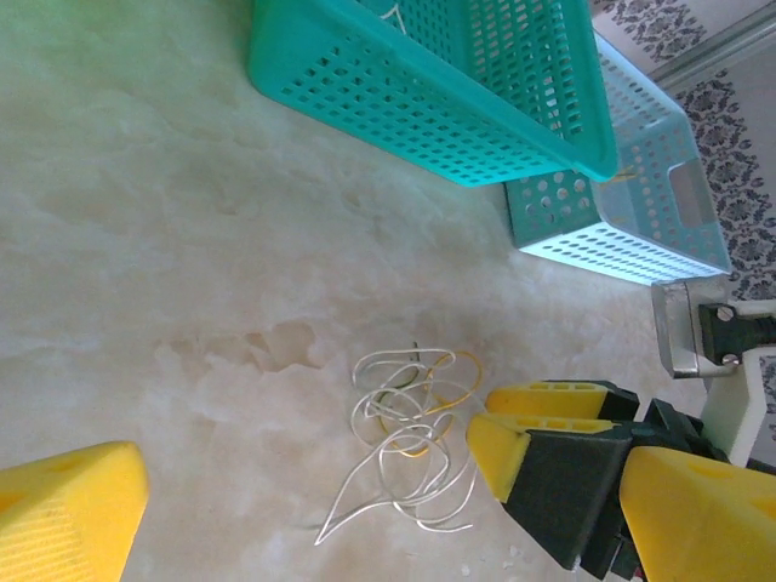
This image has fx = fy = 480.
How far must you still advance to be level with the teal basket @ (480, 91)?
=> 7.3 in
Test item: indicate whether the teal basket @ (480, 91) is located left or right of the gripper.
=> right
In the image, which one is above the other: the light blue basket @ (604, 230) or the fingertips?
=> the light blue basket @ (604, 230)
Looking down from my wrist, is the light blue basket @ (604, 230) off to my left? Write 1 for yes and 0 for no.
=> 0
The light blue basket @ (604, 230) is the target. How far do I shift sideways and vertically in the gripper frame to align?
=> right by 6.5 in, down by 1.6 in
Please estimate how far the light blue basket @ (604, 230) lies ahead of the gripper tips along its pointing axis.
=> 10.8 in
